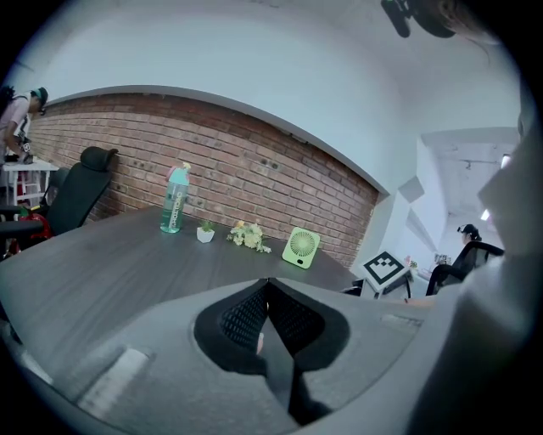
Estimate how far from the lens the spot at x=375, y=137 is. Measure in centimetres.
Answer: The spot at x=375, y=137 has a depth from the camera of 75.9 cm.
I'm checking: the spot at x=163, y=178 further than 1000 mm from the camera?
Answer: no
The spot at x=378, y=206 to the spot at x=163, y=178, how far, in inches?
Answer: A string stretched from the spot at x=378, y=206 to the spot at x=163, y=178 would measure 69.2 in.
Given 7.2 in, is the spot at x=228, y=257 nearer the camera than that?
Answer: no
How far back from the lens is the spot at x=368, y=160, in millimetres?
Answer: Along the camera's viewing axis, the spot at x=368, y=160 is 777 mm out.
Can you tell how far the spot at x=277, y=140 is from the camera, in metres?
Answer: The spot at x=277, y=140 has a depth from the camera of 0.742 m.
